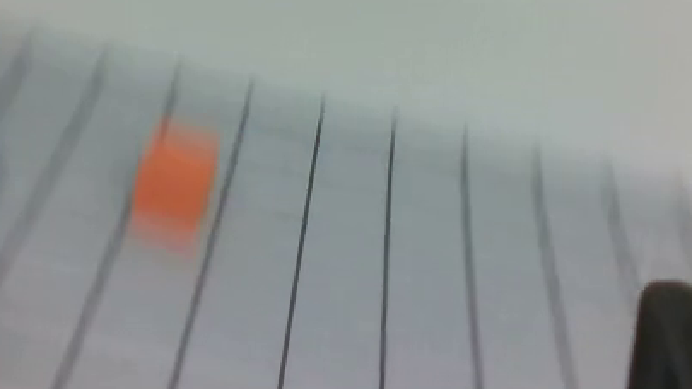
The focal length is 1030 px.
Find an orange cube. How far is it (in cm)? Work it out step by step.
Location: (175, 178)
Endpoints: (139, 170), (209, 193)
Span in pixels = sqrt((209 - 139)**2 + (193 - 170)**2) = 74 px
Real span ~ 3.8 cm
Depth = focal length * real span / span in pixels = 1030 * 3.8 / 74 = 52.9 cm
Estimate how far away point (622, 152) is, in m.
0.696
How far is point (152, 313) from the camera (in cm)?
49.5
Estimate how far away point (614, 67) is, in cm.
66.8
